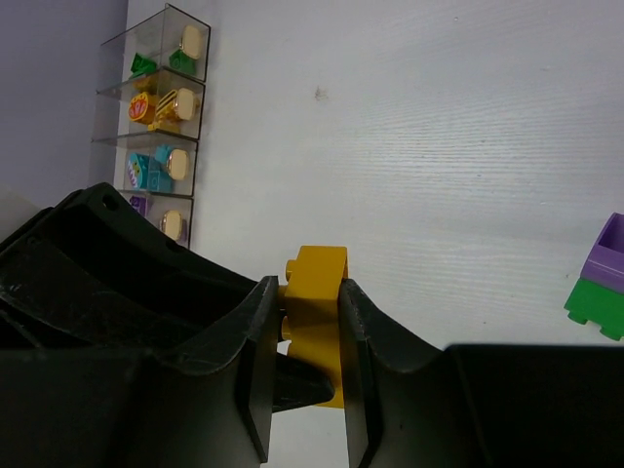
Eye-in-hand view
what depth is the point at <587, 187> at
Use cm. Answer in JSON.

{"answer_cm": 24}

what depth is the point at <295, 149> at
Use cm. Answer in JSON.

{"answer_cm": 41}

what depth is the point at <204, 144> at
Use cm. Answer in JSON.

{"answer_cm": 52}

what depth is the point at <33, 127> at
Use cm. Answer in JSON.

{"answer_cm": 63}

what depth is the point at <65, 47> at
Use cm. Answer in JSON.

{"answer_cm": 66}

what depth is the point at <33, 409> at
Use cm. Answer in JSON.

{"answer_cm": 3}

